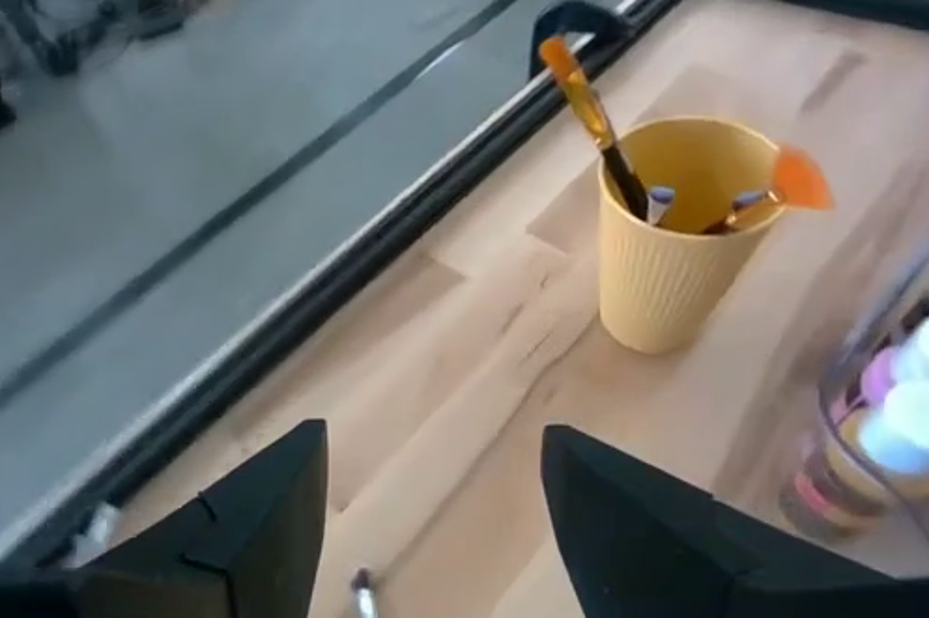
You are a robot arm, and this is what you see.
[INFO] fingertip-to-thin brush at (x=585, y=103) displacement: 0.08 m right, 0.06 m up, 0.18 m forward
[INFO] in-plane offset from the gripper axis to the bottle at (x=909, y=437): 0.16 m right, 0.04 m down
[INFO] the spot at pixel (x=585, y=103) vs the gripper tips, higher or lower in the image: higher
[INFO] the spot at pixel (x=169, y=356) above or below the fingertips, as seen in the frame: above
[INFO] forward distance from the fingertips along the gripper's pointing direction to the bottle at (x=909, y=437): 0.08 m
